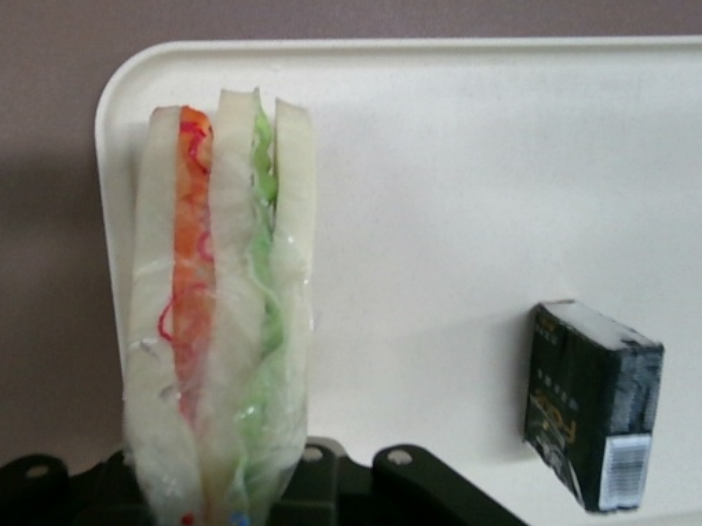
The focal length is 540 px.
(1) If the camera pans steadily, which direction, left or right, makes the small black box @ <589, 406> drop out of view soonest?
Solution: Left
(2) If someone looks at a mirrored copy of this photo, which side, left or right, should they search for the sandwich?
Solution: Right
